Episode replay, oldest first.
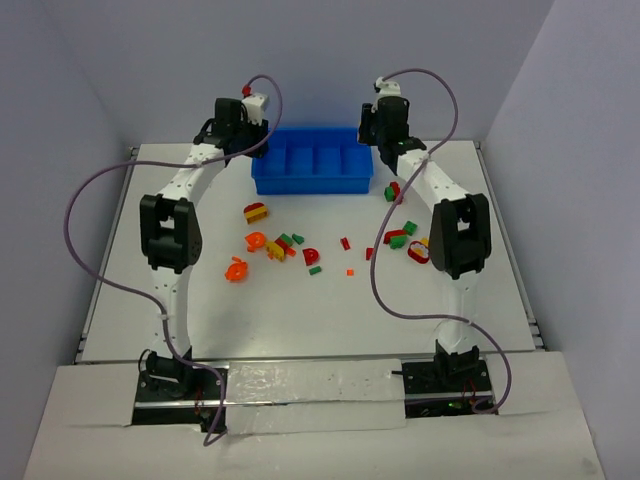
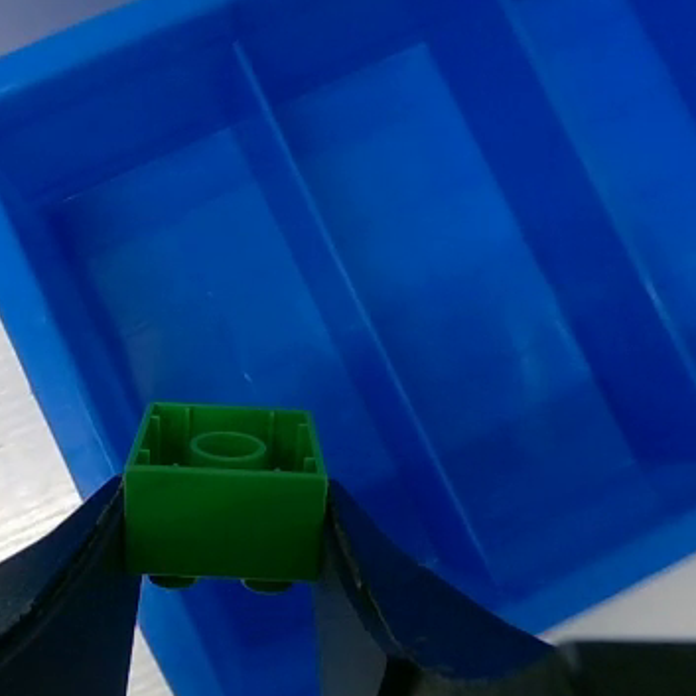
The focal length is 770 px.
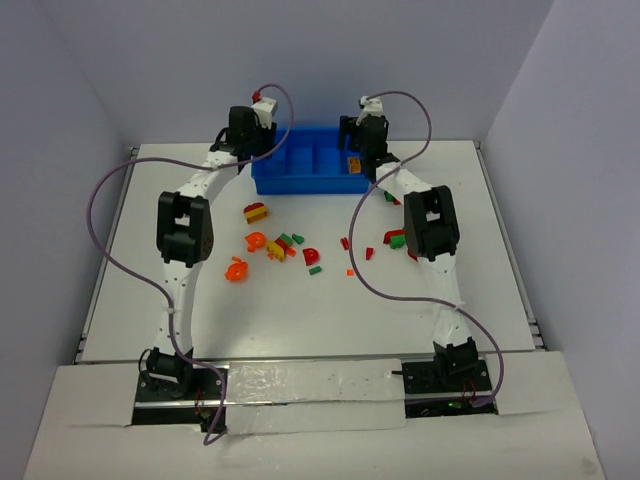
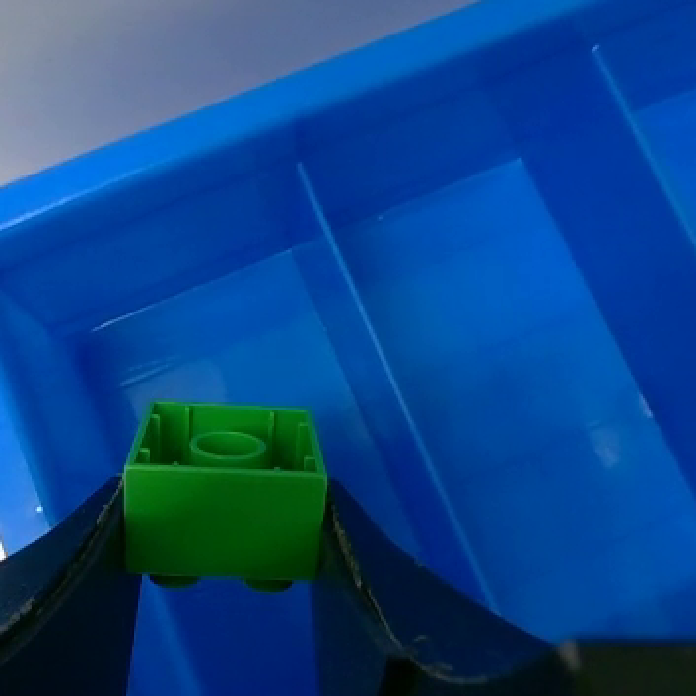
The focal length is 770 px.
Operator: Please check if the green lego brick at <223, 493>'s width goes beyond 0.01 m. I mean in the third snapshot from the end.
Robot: yep
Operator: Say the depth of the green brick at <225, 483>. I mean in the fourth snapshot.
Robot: 0.122 m
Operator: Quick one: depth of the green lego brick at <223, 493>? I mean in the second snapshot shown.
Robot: 0.122 m
